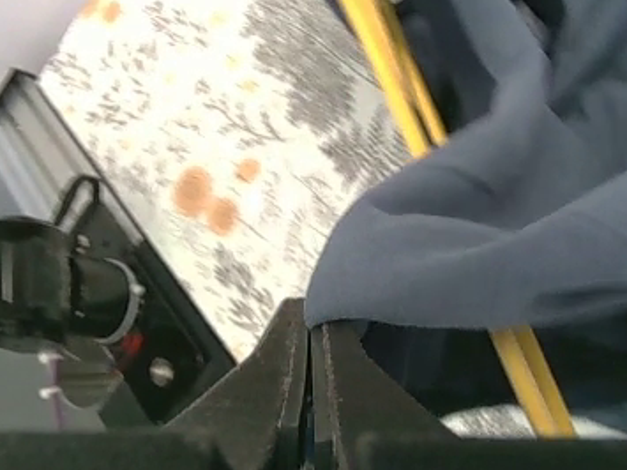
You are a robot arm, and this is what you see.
Give me the depth of the spot at 207,410. In cm, please. Tell me briefly. -> 8.6 centimeters or so.
Could you estimate how far the spot at 37,177 is from the camera? In cm, please. Answer in a sentence. -> That's 66.0 centimeters.
The spot at 331,76 is it farther from camera than the spot at 151,75? Reply YES or NO. -> NO
Estimate the camera's range to the spot at 175,48. In cm, please. Tell me briefly. -> Somewhere near 58.2 centimeters.
Quick one: the spot at 281,430 or the spot at 48,204, which is farther out from the camera? Tell me briefly. -> Probably the spot at 48,204.
